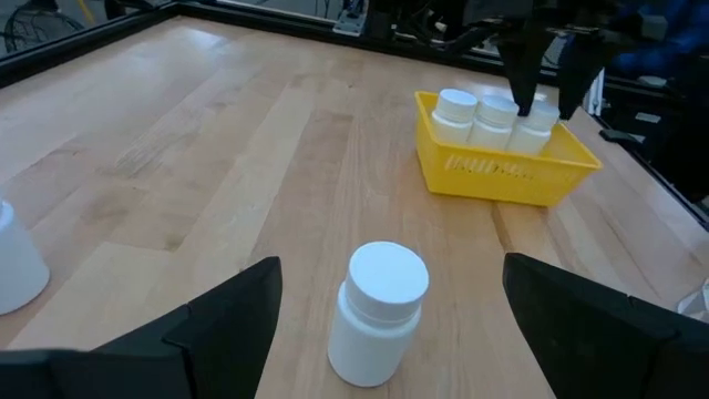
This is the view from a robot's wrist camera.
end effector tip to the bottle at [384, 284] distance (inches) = 1.7
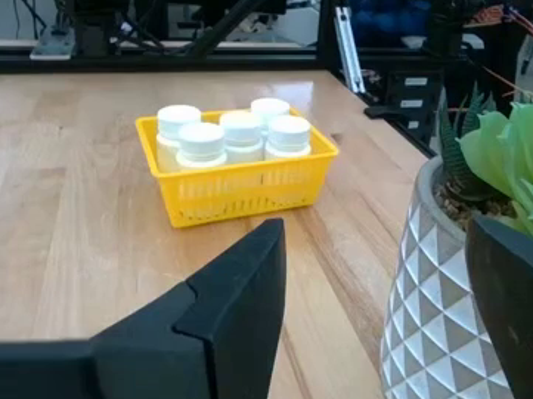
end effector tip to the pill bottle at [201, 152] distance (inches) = 11.0
